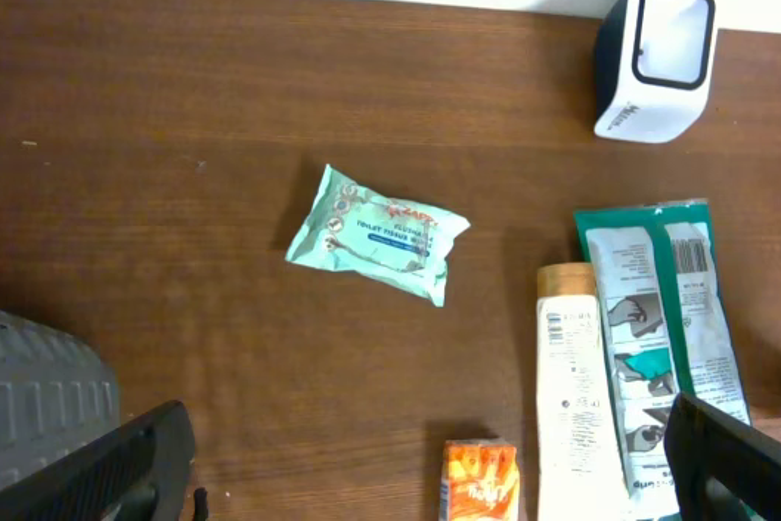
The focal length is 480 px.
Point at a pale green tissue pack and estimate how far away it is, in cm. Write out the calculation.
Position in the image: (377, 235)
Edges: (310, 214), (445, 258)
Size in the image = sqrt((445 - 310)**2 + (258 - 214)**2) = 142 px
Physical size ~ 11.1 cm
Depth = focal length * physical size / size in the image = 480 * 11.1 / 142 = 37.5 cm
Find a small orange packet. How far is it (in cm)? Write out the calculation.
Position in the image: (479, 471)
Edges: (442, 480), (518, 480)
Size in the image = 518 - 442 = 76 px
Physical size ~ 5.8 cm
Depth = focal length * physical size / size in the image = 480 * 5.8 / 76 = 36.6 cm
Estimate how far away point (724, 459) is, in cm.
7.7
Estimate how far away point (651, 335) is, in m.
0.41
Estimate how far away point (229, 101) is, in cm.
40.7
